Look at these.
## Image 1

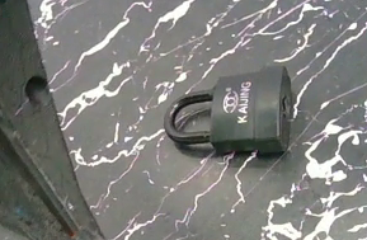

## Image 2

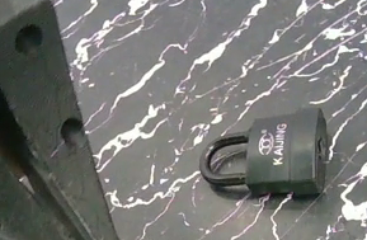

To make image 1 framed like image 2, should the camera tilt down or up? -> Up.
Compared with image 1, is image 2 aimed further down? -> No.
